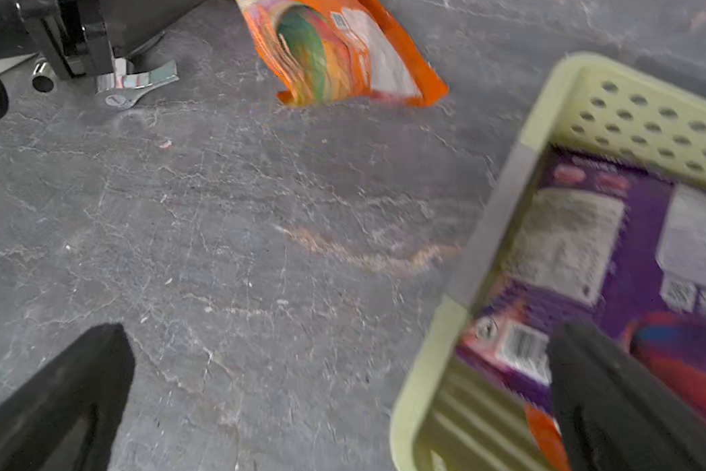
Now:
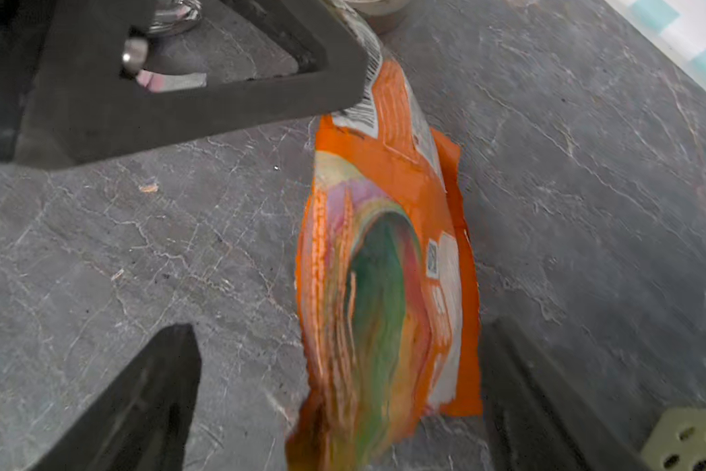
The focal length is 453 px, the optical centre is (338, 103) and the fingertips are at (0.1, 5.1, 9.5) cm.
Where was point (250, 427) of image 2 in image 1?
[270, 246]
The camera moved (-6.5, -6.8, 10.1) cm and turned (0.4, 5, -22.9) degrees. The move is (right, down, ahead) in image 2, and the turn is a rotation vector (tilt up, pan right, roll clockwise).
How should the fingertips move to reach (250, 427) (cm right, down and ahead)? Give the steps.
Same point in image 1: (270, 246)
Lens distortion: small
With the camera's turn undone = (270, 246) rotated by (-0.4, -5, 22.9) degrees = (177, 206)
Shift in y = 206 − 427 = -221 px
Pixels from centre = 206 − 103 = 103 px
Depth = (focal length × move down − pixels from centre × move ahead) ÷ shift = (453 × (-6.8) − 103 × 10.1) ÷ (-221) = (-3080.4 − 1040.3) ÷ (-221) = -4120.7 ÷ (-221) = 18.6 cm
Right of the camera ≈ -3.6 cm
Down from the camera ≈ 12.4 cm
Offset = (right, down, depth) − fingertips = (-3.6, 12.4, 18.6) − (0.1, 5.1, 9.5) = (-3.7, 7.3, 9.1) cm
Would the fingertips close on that exact spot? no
